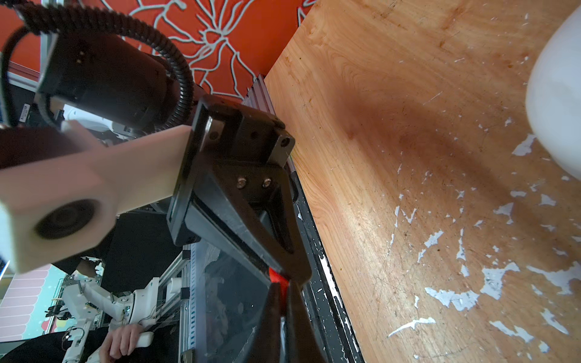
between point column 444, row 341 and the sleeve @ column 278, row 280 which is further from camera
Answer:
Point column 444, row 341, by depth.
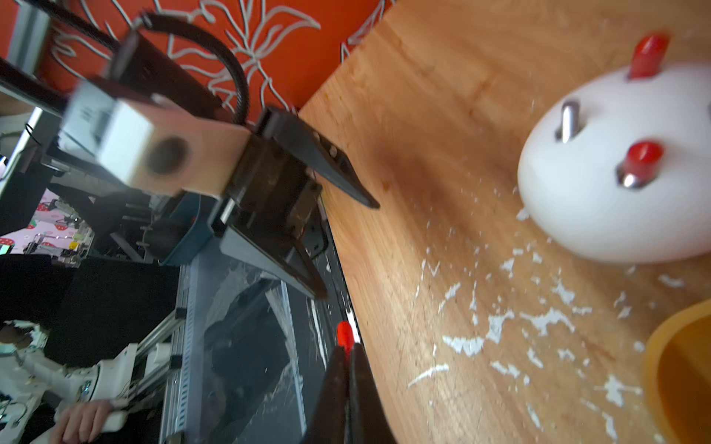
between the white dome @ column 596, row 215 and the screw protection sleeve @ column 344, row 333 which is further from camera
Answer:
The white dome, by depth.
